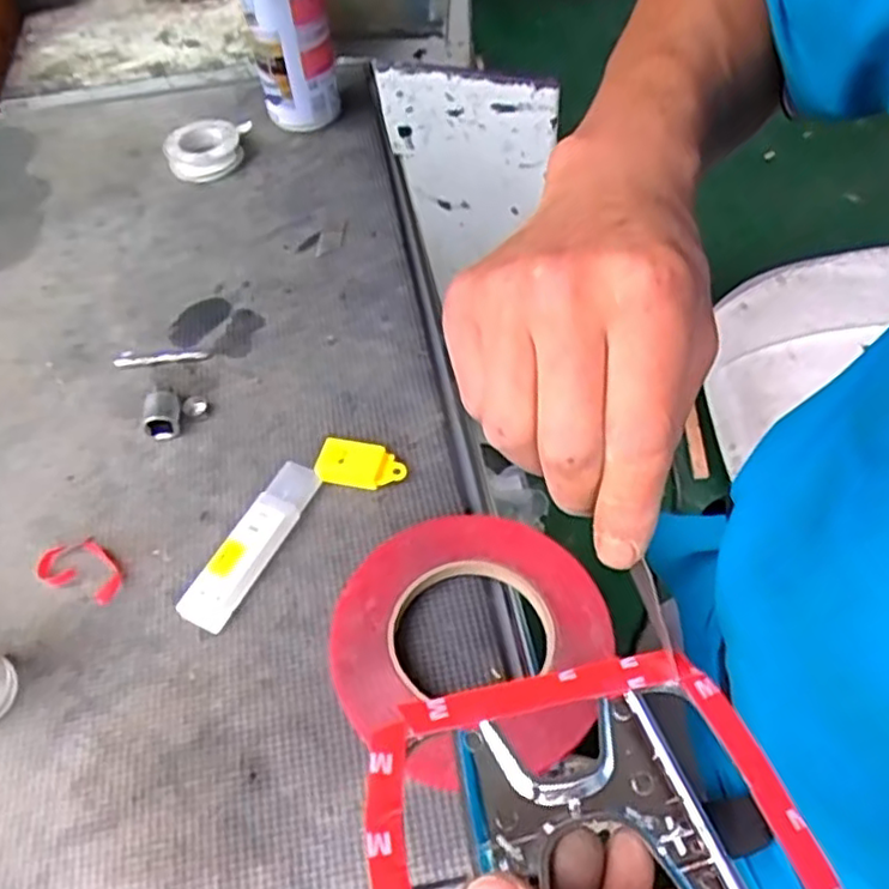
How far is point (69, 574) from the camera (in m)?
0.43
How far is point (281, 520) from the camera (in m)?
0.43
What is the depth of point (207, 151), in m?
0.65
